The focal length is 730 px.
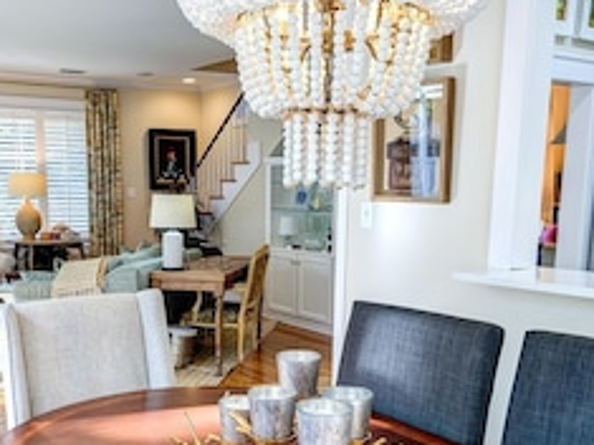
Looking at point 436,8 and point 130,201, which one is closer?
point 436,8

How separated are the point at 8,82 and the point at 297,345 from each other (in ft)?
15.5

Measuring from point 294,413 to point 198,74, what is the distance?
25.1 feet

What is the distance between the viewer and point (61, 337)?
2.18 metres

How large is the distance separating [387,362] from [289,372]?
0.47 metres

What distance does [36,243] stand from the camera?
7.49m

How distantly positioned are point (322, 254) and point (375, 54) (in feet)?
16.6

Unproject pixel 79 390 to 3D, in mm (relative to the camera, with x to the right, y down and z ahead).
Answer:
(-687, 529, 2179)

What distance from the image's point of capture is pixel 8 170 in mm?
8256

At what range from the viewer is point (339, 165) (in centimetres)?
163

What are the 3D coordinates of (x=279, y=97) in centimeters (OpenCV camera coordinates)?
(-5, -25, 156)

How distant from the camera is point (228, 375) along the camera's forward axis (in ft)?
16.4

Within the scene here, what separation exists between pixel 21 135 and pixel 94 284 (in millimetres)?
4128

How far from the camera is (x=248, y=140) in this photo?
775cm

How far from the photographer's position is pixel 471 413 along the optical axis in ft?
5.98

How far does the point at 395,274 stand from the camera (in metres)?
3.13

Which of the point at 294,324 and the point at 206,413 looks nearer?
the point at 206,413

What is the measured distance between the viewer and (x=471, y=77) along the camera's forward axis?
2859 millimetres

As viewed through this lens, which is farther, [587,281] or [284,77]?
[587,281]

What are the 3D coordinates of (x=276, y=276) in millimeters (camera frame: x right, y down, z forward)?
(-222, 541, 6976)

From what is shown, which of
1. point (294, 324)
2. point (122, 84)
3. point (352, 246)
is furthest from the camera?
point (122, 84)

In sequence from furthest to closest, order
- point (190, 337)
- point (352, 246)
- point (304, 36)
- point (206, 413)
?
point (190, 337) → point (352, 246) → point (206, 413) → point (304, 36)

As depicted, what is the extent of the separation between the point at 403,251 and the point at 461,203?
339 mm
